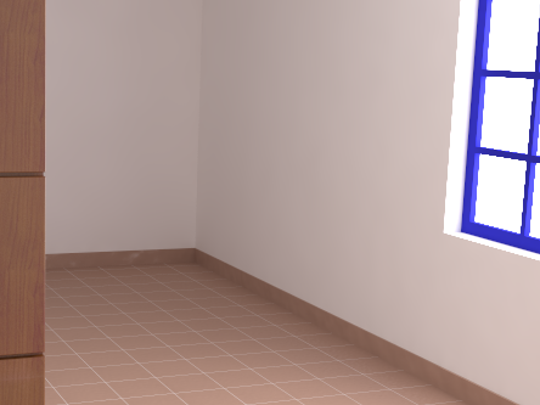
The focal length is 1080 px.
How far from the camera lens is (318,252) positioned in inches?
235

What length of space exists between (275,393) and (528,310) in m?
1.16

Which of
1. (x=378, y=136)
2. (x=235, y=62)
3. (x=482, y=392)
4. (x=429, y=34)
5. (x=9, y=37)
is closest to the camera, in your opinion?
(x=9, y=37)

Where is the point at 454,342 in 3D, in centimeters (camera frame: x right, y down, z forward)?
(82, 63, 482)

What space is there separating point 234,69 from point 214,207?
95 centimetres

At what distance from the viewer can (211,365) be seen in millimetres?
5109

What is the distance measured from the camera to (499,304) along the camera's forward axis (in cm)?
452

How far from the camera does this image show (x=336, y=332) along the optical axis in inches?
227

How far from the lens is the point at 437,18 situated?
4903 millimetres

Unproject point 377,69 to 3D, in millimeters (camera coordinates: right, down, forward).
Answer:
(529, -650, 5369)

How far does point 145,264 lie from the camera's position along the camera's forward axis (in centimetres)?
746

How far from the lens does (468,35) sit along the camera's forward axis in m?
4.79

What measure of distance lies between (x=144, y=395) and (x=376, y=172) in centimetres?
165

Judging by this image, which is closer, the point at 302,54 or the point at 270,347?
the point at 270,347

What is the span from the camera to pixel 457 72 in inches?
188

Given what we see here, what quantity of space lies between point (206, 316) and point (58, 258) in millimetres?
1586

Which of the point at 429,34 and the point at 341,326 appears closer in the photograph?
the point at 429,34

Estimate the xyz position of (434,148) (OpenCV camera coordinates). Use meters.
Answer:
(0.75, -0.24, 4.93)

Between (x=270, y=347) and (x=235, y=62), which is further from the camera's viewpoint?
(x=235, y=62)

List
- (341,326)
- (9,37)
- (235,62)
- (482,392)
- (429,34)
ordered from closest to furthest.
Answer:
(9,37)
(482,392)
(429,34)
(341,326)
(235,62)

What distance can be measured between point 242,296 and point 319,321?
2.64ft

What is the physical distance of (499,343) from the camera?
4525 millimetres

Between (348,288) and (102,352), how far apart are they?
1.33 metres
